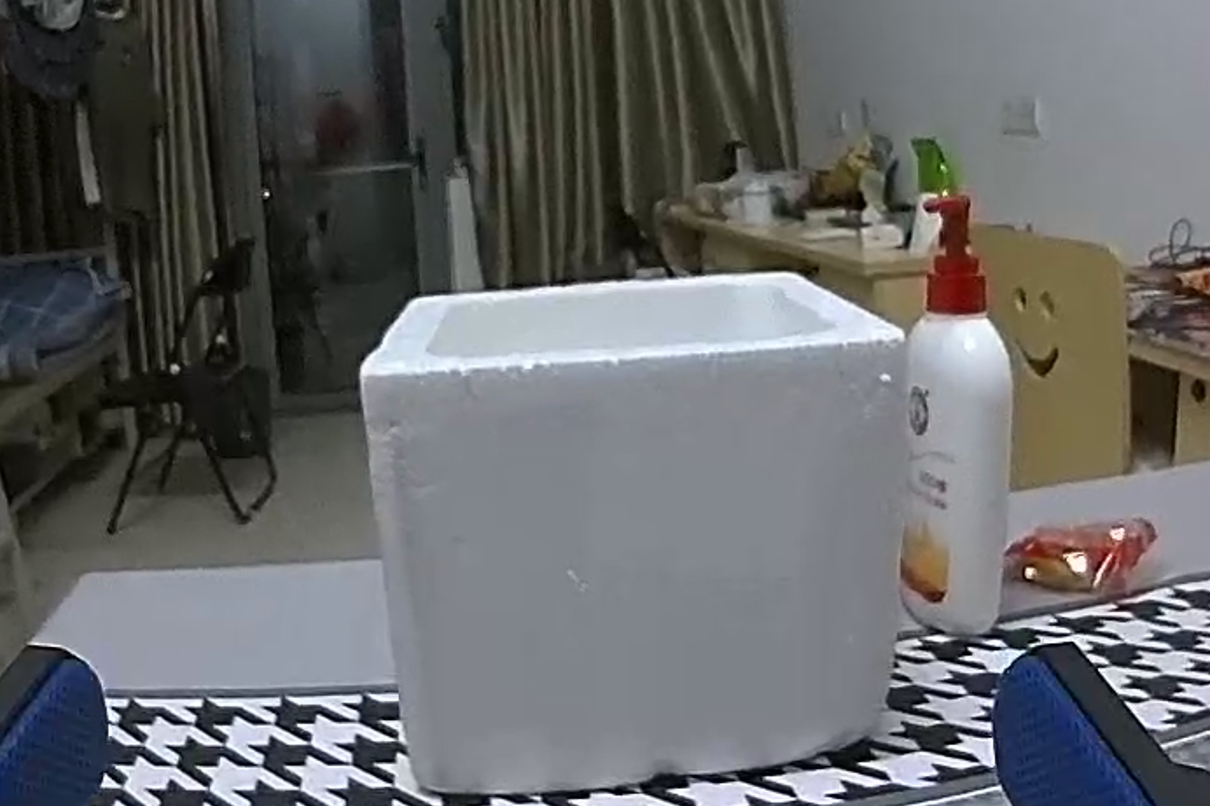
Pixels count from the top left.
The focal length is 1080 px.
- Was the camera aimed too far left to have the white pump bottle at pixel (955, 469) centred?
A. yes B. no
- A
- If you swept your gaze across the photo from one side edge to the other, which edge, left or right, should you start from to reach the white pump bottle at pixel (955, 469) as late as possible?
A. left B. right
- A
